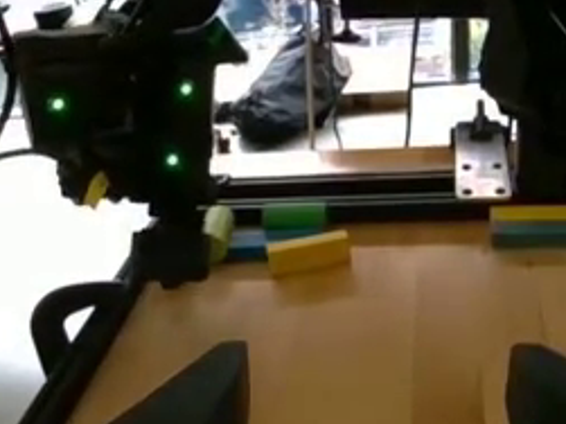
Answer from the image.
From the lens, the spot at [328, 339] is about 55.8 cm away.
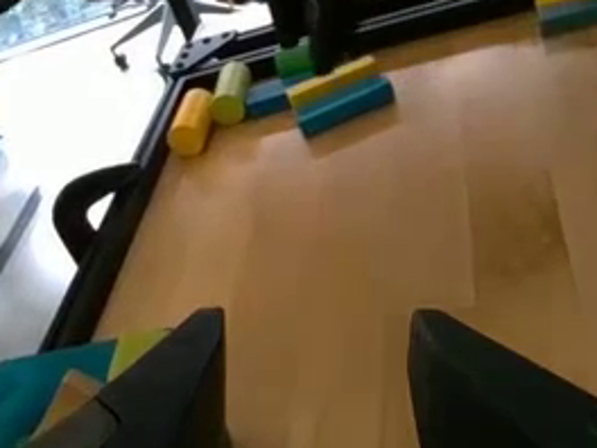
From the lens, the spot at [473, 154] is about 48.3 cm away.
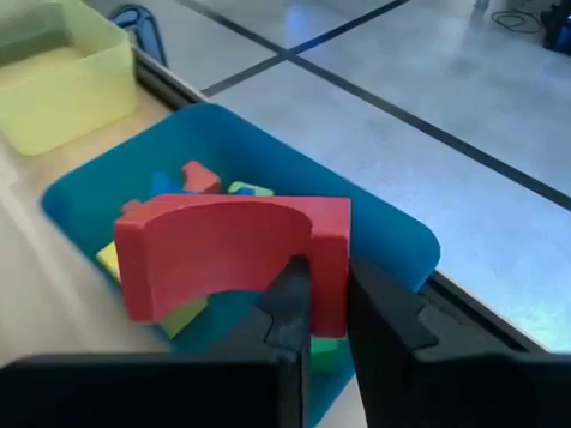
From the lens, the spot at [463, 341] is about 6.1 cm away.
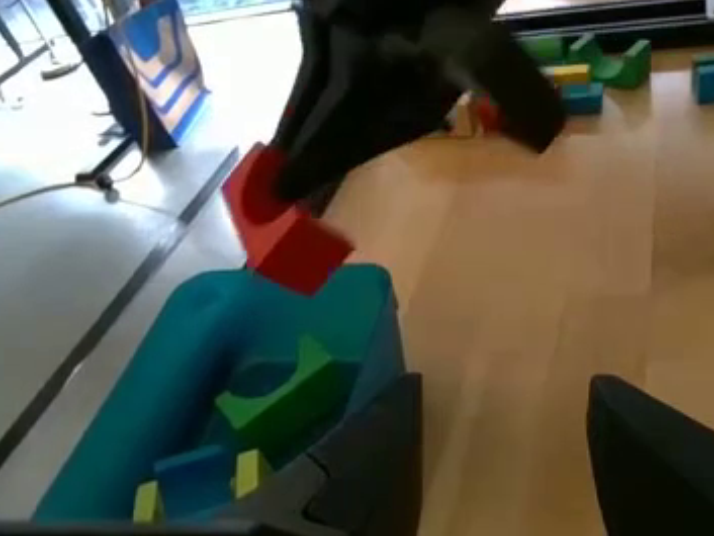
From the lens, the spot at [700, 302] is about 33.5 cm away.
